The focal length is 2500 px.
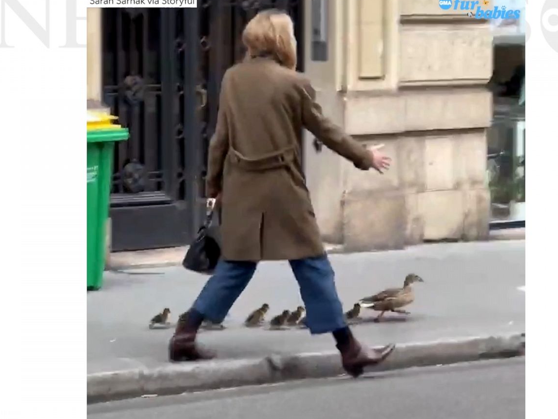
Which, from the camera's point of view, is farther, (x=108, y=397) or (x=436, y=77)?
(x=436, y=77)

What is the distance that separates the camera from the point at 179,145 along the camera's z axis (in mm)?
19854

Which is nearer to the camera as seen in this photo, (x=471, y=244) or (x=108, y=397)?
(x=108, y=397)

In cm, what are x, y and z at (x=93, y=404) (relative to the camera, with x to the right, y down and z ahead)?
(-95, 99, 1277)

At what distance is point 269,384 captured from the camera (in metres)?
13.8

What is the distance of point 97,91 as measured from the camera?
718 inches

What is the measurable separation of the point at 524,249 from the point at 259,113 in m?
8.54

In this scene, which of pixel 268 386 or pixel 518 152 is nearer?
pixel 268 386

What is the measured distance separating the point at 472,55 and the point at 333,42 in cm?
153

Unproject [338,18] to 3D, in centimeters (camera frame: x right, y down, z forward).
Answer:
(49, -155, 2033)

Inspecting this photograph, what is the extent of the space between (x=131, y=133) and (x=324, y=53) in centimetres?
203

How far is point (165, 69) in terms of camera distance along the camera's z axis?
19.4 m

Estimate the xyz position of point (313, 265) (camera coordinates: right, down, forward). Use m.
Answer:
(0.18, 0.29, 13.18)

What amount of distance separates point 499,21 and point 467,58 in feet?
1.69

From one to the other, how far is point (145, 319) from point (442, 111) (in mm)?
6005

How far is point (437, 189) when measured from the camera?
840 inches

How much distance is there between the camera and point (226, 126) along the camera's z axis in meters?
13.3

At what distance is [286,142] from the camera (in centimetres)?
1299

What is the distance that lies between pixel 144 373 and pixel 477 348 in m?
2.62

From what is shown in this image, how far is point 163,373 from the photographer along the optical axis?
1330cm

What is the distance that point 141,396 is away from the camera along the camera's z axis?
13.2 m
